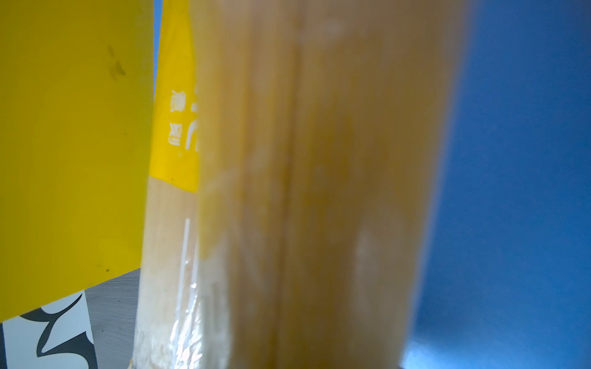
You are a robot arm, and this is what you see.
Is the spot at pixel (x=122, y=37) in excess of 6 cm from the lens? Yes.
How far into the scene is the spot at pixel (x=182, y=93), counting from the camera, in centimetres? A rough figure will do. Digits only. 9
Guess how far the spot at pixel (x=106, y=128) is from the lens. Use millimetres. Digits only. 121
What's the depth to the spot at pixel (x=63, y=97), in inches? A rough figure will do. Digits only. 4
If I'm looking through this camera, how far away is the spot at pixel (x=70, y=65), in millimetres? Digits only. 106
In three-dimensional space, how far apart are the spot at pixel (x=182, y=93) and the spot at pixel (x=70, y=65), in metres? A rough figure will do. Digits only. 0.07
